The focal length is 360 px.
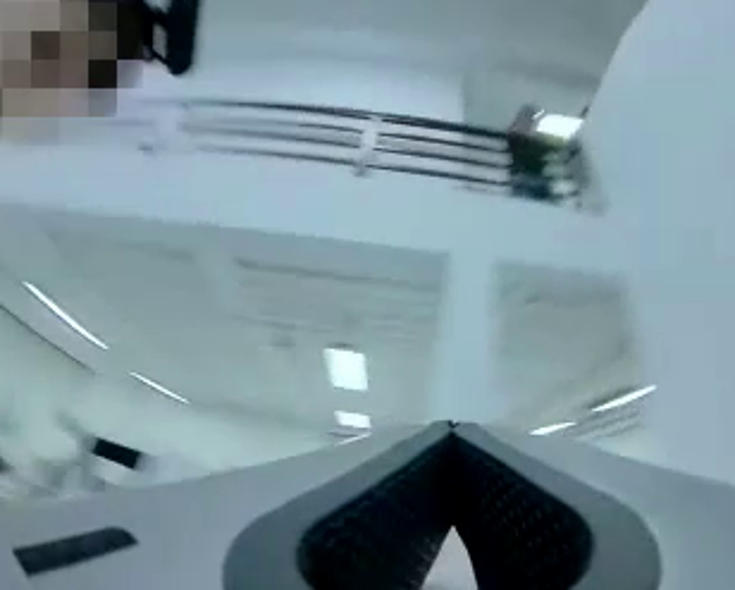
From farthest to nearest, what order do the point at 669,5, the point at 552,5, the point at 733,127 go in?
the point at 552,5
the point at 669,5
the point at 733,127

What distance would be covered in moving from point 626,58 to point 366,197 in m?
1.993

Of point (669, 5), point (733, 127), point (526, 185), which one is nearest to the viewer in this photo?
point (733, 127)

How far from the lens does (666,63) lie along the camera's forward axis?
1268 mm

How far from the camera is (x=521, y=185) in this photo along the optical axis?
98.85 inches

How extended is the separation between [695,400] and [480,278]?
109.4 cm

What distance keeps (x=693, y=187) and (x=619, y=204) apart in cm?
65.1

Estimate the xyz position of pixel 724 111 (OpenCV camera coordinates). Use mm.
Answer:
(1443, -744, 909)

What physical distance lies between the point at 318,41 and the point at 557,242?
3.662m

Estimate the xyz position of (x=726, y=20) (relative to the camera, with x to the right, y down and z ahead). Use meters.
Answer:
(1.496, -1.181, 0.791)

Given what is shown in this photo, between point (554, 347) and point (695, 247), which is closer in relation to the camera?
point (695, 247)

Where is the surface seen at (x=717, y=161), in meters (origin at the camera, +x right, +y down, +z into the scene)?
(1.416, -0.529, 0.981)

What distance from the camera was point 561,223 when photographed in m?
1.884

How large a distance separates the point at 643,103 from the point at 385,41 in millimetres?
3159

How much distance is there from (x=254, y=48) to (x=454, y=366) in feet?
14.292

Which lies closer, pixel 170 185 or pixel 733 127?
pixel 733 127

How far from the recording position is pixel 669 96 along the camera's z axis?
1275mm

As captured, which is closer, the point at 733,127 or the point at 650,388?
the point at 733,127

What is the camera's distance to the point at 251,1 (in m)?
3.626

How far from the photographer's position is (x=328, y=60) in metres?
3.725

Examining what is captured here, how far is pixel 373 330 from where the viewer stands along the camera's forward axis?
10.208 ft

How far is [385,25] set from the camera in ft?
11.998

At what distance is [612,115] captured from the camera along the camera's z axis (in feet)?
6.191
